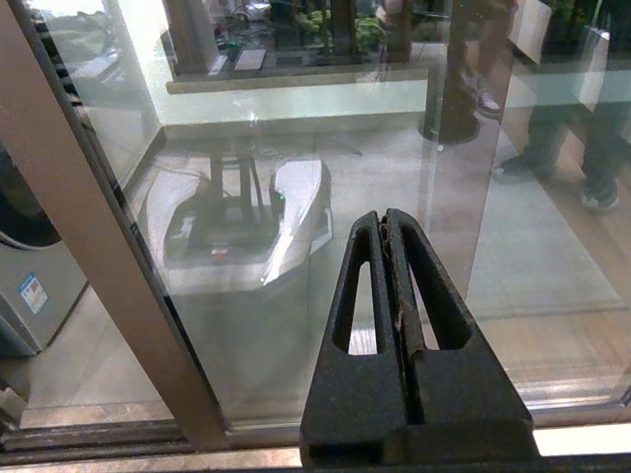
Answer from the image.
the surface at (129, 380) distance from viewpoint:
1123 millimetres
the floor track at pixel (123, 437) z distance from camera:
1108 millimetres
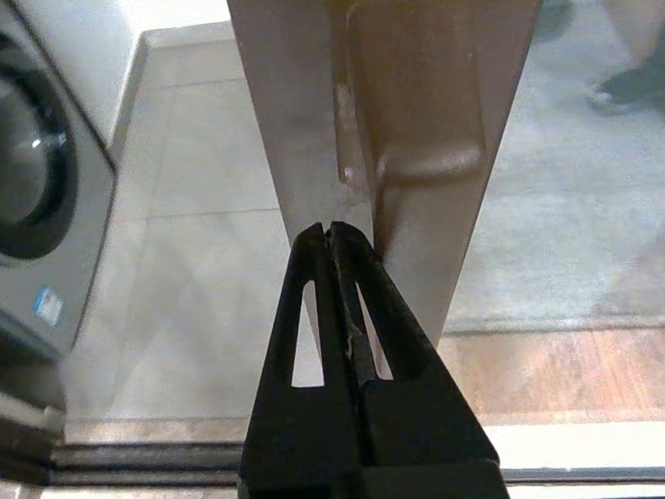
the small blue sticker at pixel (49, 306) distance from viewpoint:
1082 millimetres
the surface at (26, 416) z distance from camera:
988 millimetres
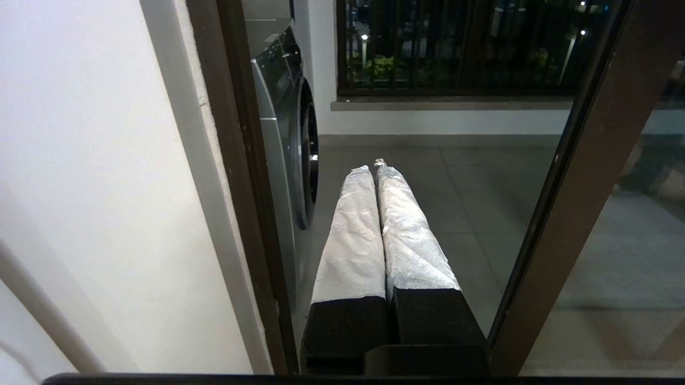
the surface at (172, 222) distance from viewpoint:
310 millimetres
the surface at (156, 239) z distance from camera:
290 millimetres
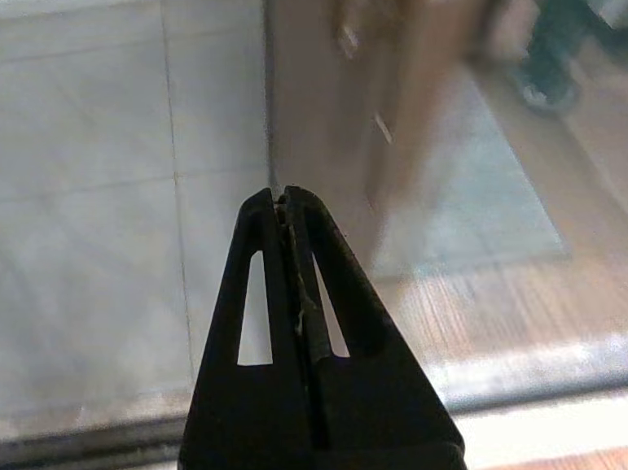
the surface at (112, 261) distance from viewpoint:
1244 millimetres
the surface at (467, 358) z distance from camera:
1173 millimetres
